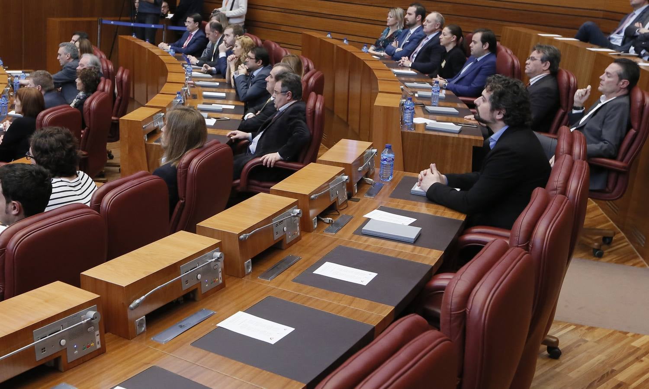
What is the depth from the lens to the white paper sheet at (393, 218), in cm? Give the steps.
Edge pixels: (367, 213), (413, 221)
True span parallel to the image plane: about 21.1 cm
Span in the image = sqrt((413 - 367)^2 + (221 - 213)^2) = 47 px
Focal length: about 650 px
Distance from the camera = focal length * true span / span in the image = 650 * 21.1 / 47 = 291.8 cm
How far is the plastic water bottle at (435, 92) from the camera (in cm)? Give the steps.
Edge pixels: (437, 81), (434, 106)
True span parallel to the image plane: about 20.5 cm
Span in the image = sqrt((437 - 434)^2 + (106 - 81)^2) = 25 px
Distance from the camera = focal length * true span / span in the image = 650 * 20.5 / 25 = 533.0 cm
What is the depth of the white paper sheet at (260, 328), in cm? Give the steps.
Edge pixels: (216, 325), (294, 329)
True span parallel to the image plane: about 23.2 cm
Span in the image = sqrt((294 - 216)^2 + (329 - 325)^2) = 78 px
Distance from the camera = focal length * true span / span in the image = 650 * 23.2 / 78 = 193.3 cm
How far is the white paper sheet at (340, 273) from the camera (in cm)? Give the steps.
Edge pixels: (318, 267), (372, 279)
True span parallel to the image plane: about 19.7 cm
Span in the image = sqrt((372 - 318)^2 + (279 - 267)^2) = 55 px
Distance from the camera = focal length * true span / span in the image = 650 * 19.7 / 55 = 232.8 cm
